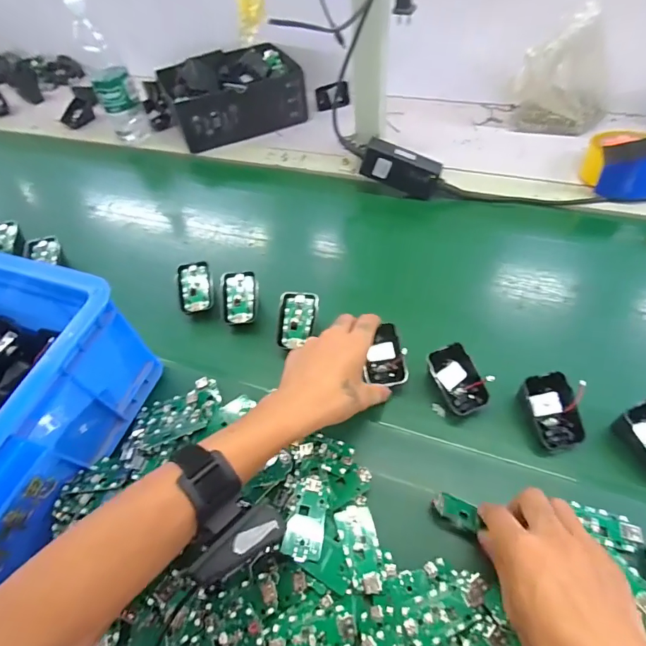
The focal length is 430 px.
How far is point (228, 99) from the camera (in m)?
0.769
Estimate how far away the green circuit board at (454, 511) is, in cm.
37.1
